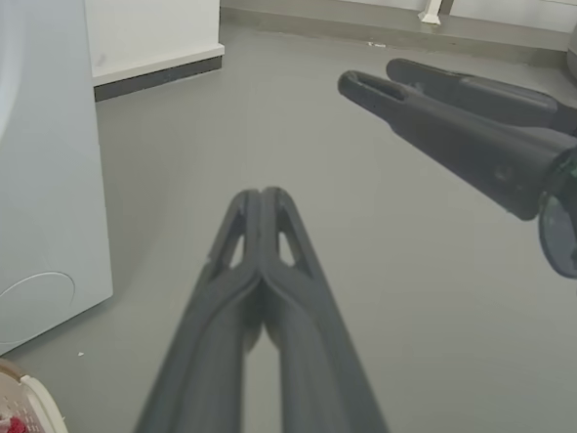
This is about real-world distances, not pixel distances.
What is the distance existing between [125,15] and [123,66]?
12.8 cm

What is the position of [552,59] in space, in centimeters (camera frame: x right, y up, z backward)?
(93.5, 55.7, -165.0)

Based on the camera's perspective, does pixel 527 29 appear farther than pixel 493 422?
Yes

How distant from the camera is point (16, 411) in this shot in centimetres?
52.0

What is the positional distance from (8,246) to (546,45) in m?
1.800

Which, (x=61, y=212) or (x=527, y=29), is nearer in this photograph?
(x=61, y=212)

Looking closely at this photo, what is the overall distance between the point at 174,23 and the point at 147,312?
0.797 meters

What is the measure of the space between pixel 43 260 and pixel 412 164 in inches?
32.48

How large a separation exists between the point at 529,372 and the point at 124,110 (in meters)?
1.002

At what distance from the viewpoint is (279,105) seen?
4.210 feet

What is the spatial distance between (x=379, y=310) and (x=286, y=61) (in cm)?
97.1

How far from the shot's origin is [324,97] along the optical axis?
1353mm

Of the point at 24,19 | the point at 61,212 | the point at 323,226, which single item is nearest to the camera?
the point at 24,19

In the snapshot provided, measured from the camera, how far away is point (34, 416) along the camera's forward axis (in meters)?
0.490

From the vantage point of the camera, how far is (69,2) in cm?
42.4

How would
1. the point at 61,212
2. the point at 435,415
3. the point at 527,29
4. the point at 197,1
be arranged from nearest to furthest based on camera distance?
the point at 61,212 → the point at 435,415 → the point at 197,1 → the point at 527,29

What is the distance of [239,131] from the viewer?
3.795ft

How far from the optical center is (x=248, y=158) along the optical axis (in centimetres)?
107.9

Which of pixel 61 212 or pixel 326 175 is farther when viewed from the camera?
pixel 326 175

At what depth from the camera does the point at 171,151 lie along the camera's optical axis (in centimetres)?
105.8

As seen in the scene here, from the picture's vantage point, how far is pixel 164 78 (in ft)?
4.180

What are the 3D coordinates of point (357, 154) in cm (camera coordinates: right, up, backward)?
(16.6, 14.8, -114.4)

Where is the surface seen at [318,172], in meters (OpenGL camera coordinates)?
(0.067, 0.099, -1.069)
